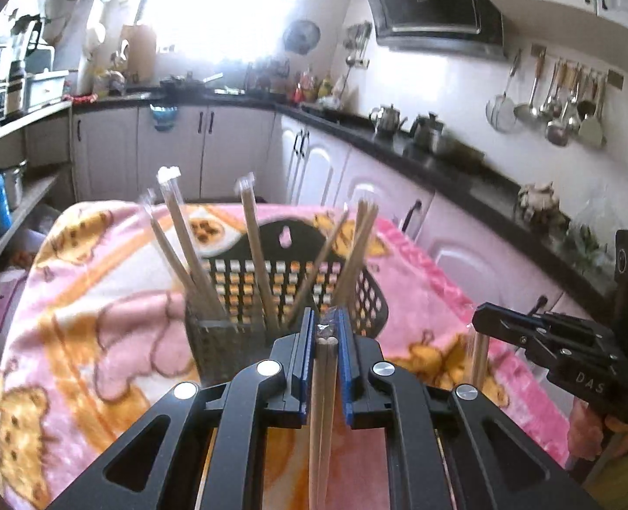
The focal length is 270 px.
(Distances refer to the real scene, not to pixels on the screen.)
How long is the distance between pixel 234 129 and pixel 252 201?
142.9 centimetres

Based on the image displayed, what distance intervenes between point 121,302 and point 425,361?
413mm

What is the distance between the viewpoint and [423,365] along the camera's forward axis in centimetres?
31.5

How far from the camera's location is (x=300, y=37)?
5.162 ft

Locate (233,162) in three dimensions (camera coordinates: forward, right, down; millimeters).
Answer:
(1526, -493, -559)

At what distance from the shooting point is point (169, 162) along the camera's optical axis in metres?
1.33

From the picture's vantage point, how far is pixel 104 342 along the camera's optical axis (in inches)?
9.31

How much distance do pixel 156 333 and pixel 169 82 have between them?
147.8 centimetres

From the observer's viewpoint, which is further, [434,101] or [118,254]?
[434,101]

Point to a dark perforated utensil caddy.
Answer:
(282, 319)

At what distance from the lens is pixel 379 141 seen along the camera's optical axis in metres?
0.81

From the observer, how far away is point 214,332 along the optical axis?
0.635 feet

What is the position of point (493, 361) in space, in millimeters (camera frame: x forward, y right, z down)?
(341, 290, 175)

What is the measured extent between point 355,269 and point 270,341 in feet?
0.38

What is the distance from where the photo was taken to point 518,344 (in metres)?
0.13

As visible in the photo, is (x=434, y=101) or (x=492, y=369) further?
(x=434, y=101)

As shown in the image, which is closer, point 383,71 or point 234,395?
point 234,395

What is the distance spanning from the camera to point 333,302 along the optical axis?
10.90 inches
